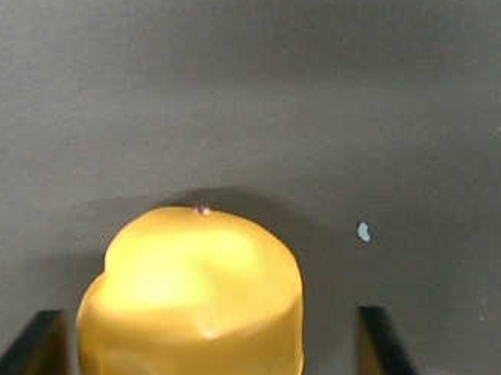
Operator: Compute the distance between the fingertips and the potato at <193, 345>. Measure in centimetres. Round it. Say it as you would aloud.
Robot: Four centimetres
